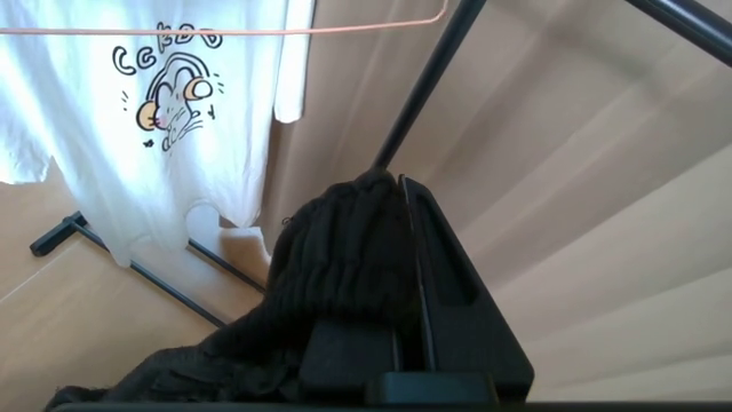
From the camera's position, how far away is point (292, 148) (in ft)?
2.72

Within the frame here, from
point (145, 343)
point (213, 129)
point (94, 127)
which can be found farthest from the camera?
point (145, 343)

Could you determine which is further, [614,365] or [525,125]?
[614,365]

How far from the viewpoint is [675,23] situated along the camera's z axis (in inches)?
10.27

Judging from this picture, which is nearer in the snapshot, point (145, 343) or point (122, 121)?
point (122, 121)

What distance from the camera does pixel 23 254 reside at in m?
1.08

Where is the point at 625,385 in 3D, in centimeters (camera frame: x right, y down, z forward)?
(65.9, 45.2, 91.5)

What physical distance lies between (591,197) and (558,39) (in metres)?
0.26

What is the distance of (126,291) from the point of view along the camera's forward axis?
3.688 feet

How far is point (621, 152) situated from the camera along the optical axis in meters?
0.53

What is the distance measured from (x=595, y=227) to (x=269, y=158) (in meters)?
0.66

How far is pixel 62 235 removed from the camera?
1.13 metres

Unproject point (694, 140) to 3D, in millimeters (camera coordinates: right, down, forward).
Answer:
(428, -83, 470)

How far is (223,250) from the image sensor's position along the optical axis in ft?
4.18

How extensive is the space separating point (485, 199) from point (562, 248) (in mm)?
166

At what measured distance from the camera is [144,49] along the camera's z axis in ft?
1.64

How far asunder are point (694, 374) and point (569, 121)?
679mm

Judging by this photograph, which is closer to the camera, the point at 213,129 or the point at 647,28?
the point at 647,28

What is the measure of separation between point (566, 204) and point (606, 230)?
0.246ft

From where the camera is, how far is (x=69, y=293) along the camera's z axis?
1068 millimetres

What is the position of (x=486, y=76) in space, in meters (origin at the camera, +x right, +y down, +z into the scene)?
(0.192, -0.198, 0.568)

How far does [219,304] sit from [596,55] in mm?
1144

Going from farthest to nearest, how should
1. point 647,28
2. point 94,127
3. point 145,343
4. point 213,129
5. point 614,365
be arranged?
point 145,343 → point 614,365 → point 213,129 → point 94,127 → point 647,28
